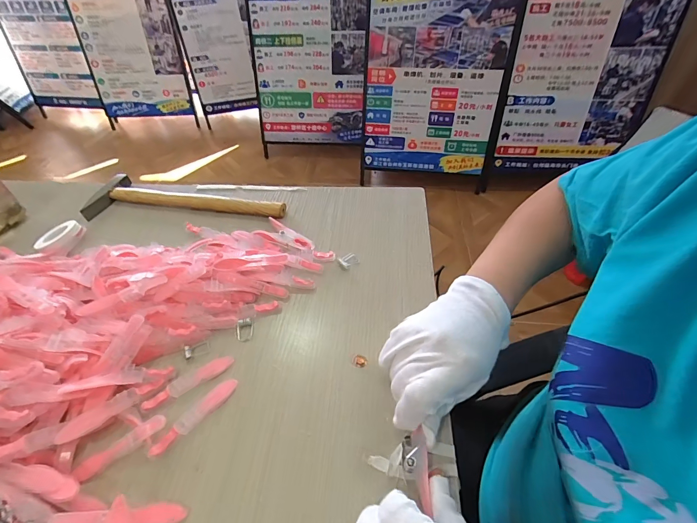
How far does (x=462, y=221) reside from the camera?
143.6cm

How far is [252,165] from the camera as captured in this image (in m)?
1.812

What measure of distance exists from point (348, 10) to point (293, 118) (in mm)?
498

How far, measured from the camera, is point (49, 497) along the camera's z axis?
0.225 m

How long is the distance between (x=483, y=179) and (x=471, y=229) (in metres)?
0.285

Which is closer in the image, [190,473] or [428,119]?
[190,473]

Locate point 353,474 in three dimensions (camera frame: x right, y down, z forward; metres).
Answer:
(0.004, 0.158, 0.250)

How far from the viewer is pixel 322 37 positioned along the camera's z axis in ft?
4.790

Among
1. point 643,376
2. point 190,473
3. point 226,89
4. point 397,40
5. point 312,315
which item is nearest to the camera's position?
point 643,376

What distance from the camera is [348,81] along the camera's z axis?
1.526 metres

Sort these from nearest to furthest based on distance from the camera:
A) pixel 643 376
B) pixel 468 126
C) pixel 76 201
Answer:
pixel 643 376 < pixel 76 201 < pixel 468 126

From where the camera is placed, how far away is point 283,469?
0.255m

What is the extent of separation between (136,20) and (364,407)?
2247 millimetres

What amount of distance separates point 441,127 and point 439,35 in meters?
0.332

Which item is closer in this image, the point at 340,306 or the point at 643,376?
the point at 643,376

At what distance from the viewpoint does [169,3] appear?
1.650m

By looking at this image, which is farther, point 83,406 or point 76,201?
point 76,201

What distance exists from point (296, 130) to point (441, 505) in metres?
1.689

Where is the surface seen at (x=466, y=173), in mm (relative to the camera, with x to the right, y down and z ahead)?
(532, -398, 1525)

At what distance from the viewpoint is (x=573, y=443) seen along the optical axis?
21.2 centimetres

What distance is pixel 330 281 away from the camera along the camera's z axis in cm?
36.3

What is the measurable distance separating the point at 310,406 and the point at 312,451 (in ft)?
0.110

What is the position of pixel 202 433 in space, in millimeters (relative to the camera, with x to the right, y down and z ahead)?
(-116, 137, 270)
